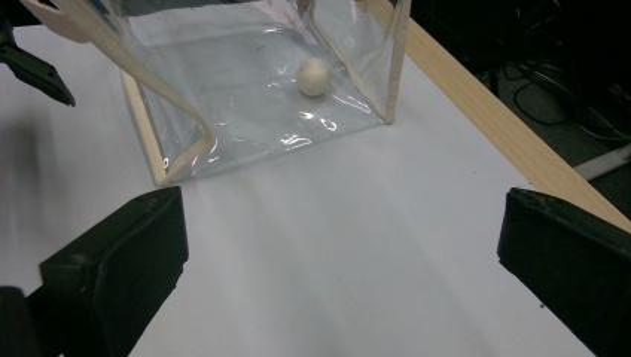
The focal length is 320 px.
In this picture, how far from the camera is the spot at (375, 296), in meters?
About 0.250 m.
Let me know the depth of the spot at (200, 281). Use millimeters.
About 240 mm.
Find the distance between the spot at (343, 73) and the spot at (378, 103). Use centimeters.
About 6.4 cm.
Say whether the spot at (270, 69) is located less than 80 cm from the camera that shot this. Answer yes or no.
Yes.
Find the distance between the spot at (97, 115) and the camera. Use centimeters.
About 31.4 cm.
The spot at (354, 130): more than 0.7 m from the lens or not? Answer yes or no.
No.
